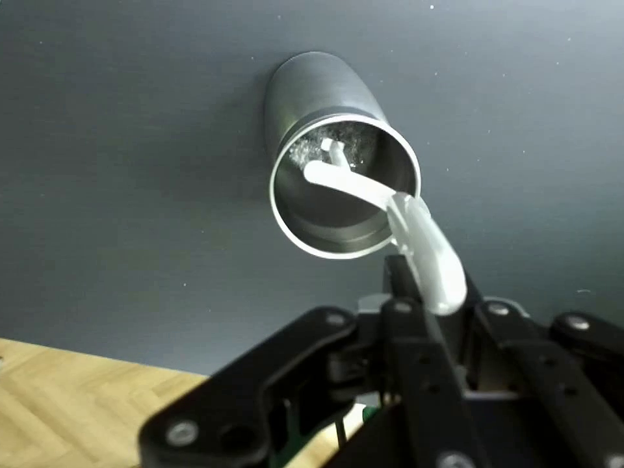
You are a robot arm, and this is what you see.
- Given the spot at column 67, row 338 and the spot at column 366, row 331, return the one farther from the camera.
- The spot at column 67, row 338
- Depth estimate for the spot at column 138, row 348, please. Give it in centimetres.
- 59.2cm
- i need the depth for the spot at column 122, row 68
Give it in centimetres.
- 44.5cm
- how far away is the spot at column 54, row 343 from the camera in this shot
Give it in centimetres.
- 58.0cm
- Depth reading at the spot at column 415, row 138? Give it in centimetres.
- 49.3cm
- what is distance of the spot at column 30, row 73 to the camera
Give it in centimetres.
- 44.2cm
